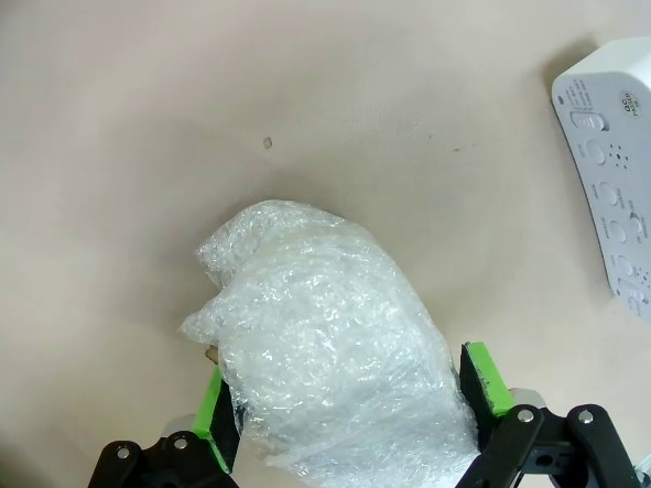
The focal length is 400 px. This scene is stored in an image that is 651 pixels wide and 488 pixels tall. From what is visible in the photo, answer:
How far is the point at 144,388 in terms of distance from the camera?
0.18 metres

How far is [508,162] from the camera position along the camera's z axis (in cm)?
15.7

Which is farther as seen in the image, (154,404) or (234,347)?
(154,404)

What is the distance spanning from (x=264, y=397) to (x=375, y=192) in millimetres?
91

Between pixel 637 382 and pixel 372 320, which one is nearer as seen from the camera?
pixel 372 320

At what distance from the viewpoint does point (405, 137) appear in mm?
151

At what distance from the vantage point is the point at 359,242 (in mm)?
115

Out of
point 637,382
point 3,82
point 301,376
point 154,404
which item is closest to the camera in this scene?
point 301,376

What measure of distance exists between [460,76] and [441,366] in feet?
0.36

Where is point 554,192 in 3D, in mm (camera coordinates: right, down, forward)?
(106, -24, 163)

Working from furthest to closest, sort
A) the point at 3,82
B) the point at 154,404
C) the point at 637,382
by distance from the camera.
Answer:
the point at 637,382 → the point at 154,404 → the point at 3,82

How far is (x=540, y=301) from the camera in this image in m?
0.18

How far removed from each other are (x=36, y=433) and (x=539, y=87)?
1.110ft

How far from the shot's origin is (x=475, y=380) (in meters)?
0.12

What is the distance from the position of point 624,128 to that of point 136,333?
218 mm

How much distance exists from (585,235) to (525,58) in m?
0.09

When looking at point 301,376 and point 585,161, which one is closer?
point 301,376

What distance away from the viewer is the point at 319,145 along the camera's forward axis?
5.89 inches

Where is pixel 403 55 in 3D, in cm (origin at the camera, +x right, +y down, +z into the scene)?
(3.0, -7.3, 14.1)

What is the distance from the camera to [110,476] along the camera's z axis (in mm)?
77

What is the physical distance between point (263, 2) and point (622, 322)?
10.00 inches

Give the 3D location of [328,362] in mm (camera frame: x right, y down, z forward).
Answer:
(1, 31, 101)

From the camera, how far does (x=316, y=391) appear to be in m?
0.10
